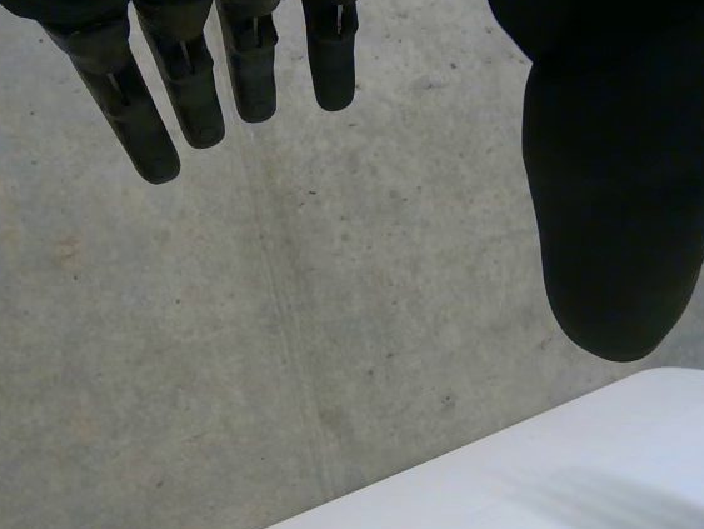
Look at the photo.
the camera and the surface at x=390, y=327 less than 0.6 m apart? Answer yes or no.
No
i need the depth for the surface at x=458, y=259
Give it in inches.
Looks like 31.0 in.
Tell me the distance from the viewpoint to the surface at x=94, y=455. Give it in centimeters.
The depth is 57.8 cm.
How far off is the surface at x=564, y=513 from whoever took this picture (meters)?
The camera is 0.509 m from the surface at x=564, y=513.
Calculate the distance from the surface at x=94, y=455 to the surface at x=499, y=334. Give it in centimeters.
They're about 60.5 cm apart.
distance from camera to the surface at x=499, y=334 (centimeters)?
80.2 cm or so.
